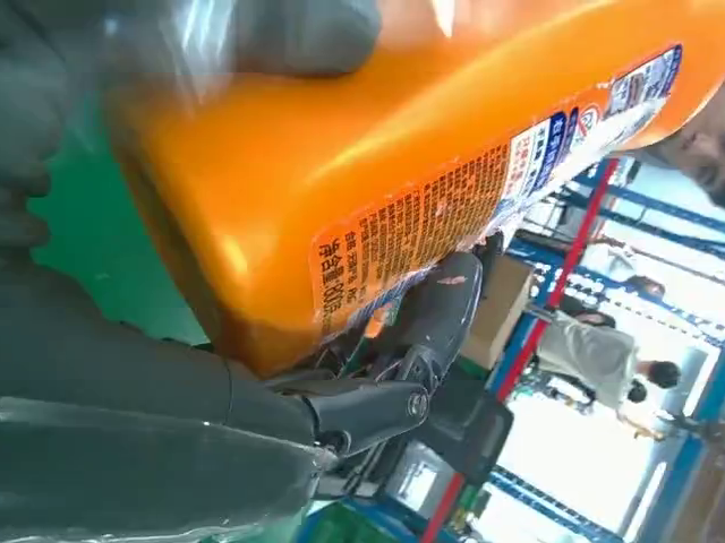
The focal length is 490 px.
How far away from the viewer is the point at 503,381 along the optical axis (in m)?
2.221

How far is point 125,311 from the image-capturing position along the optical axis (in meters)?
0.307

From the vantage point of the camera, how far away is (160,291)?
12.83 inches

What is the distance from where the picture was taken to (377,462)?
34.08 inches

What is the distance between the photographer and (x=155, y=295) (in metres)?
0.323

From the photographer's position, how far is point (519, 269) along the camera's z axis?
1.045 m
